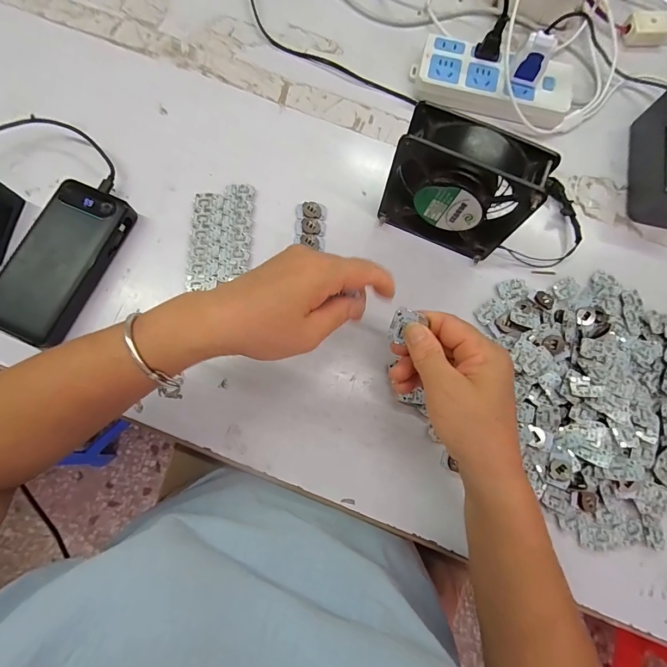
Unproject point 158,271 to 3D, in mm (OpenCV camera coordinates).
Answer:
(-175, -62, 367)

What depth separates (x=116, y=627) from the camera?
180 millimetres

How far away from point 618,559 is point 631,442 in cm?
10.3

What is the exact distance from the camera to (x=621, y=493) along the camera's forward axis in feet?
1.059

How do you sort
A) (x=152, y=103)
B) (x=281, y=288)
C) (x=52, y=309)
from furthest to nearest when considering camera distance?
(x=152, y=103), (x=52, y=309), (x=281, y=288)

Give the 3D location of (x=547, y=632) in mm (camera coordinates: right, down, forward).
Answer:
(134, 188, 231)

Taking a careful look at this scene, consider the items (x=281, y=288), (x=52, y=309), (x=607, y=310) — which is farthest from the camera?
(x=607, y=310)

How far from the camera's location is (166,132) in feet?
1.323

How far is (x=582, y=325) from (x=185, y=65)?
0.518 m

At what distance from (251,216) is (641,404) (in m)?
0.414

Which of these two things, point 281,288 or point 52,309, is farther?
point 52,309

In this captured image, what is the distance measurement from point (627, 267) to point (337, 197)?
31.5cm

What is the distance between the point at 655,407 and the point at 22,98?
0.726 metres

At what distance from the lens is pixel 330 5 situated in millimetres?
448

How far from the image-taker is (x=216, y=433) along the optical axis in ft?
1.110

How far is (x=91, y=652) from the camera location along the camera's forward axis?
0.169 metres

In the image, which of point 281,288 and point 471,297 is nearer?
point 281,288

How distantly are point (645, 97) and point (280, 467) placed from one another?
1.936ft

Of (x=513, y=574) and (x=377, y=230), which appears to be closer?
(x=513, y=574)

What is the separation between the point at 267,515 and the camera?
31.5 cm

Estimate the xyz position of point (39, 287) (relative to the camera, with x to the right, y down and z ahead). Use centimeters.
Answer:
(-26.8, -4.2, 33.5)

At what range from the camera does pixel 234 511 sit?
311 mm

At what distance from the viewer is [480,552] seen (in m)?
0.267
